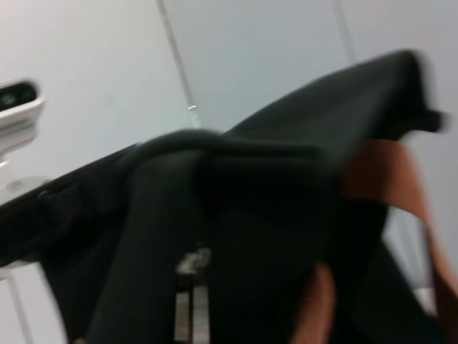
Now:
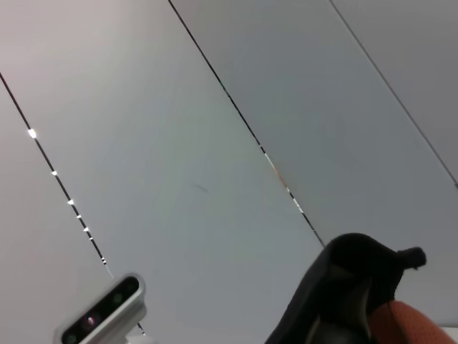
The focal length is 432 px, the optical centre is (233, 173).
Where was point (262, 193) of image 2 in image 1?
[168, 129]
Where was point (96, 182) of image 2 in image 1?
out of view
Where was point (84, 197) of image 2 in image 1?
out of view
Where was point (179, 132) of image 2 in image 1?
[94, 35]
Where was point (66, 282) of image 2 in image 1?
out of view
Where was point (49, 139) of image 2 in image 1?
out of view
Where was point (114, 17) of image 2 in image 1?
out of view
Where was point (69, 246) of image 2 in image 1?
out of view
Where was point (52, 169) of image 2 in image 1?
out of view
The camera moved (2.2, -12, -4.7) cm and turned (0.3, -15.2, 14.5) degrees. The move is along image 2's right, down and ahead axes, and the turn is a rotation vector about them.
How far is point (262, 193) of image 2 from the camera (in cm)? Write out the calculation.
Match in image 1: (168, 129)
Lens distortion: small
With the camera's turn undone = (168, 129) rotated by (-0.3, 15.2, -14.5) degrees = (273, 135)
Shift in y = 135 - 193 = -58 px
Pixels from centre = 135 - 173 = -38 px
Depth = (focal length * move down - pixels from centre * move ahead) / shift = (432 * (-12) - (-38) * (-4.7)) / (-58) = (-5184 - 178.6) / (-58) = -5362.6 / (-58) = 92.5 cm
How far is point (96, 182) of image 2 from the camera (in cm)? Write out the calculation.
Match in image 1: out of view, so can't triangulate
Depth ~ 84.3 cm
